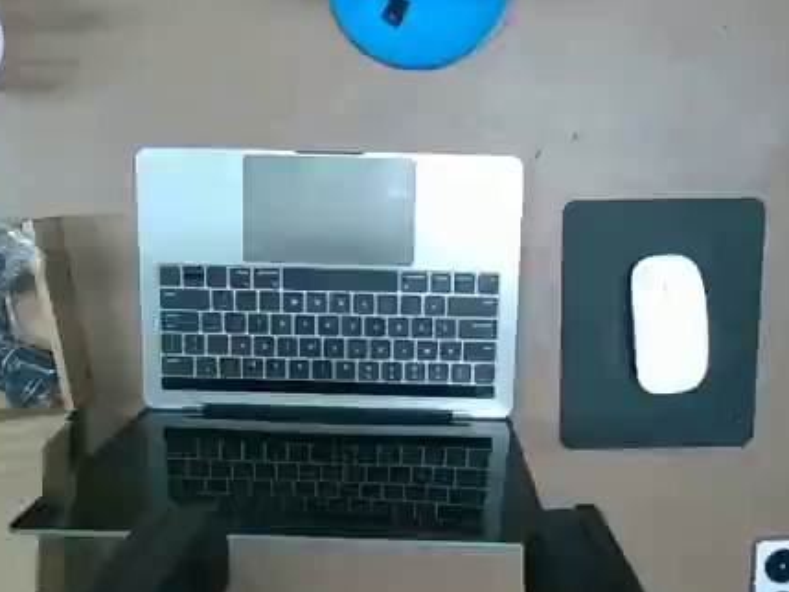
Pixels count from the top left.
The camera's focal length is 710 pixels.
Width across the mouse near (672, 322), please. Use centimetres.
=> 5.7
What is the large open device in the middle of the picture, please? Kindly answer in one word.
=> Laptop
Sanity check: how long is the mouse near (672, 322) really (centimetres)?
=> 11.1
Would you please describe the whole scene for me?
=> An open silver laptop with black keys sits on a brownish surface, appearing upside down with its screen towards the bottom of the picture. To its right, a white mouse rests on a dark pad, and to its left is an open brown box with some dark items and clear plastic in it. Part of a bright blue rounded object shows at the top edge, and two dark gripper fingers reach in from the bottom.
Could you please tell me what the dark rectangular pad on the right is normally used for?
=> It gives a computer mouse a smooth surface to move on.
